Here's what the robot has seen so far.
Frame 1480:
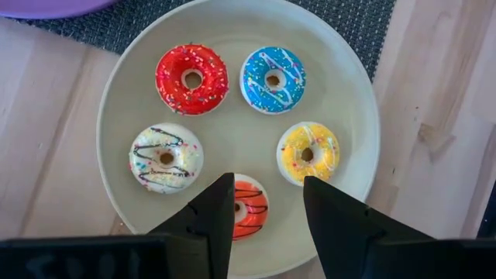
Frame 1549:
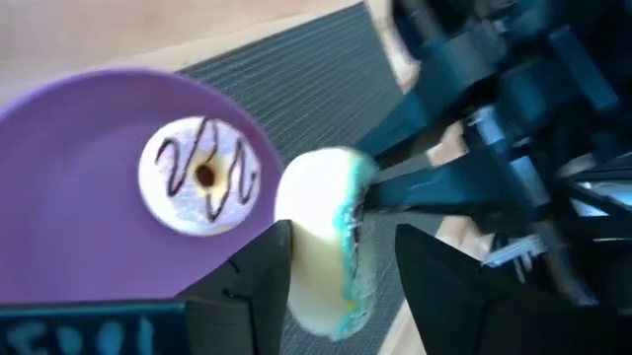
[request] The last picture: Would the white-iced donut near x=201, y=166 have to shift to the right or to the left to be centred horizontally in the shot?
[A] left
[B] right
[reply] [B]
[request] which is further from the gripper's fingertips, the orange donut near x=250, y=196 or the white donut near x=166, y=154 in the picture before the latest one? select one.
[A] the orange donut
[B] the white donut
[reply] [B]
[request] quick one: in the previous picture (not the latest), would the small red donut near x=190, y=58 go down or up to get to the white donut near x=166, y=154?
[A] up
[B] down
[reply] [B]
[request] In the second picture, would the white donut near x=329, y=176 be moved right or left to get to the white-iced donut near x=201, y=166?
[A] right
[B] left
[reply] [B]
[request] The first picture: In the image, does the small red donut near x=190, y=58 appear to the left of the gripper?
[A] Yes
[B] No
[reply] [A]
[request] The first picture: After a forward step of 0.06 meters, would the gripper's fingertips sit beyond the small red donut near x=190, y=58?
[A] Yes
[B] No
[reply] [B]
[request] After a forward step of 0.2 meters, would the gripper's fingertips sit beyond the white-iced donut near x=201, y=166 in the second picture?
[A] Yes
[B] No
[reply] [A]
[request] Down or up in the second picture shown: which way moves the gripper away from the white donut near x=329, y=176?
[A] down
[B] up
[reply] [A]
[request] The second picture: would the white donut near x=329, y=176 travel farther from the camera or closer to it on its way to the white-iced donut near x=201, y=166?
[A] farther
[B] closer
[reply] [A]
